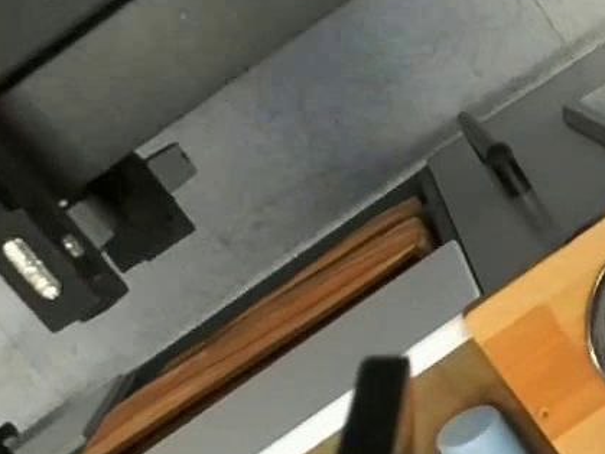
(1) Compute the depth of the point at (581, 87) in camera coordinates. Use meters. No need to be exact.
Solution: 0.84m
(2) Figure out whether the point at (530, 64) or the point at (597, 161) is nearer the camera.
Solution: the point at (597, 161)
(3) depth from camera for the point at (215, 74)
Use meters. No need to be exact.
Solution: 0.34m
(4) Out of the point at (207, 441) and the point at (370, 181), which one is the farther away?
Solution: the point at (370, 181)
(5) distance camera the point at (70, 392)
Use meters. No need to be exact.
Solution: 1.11m
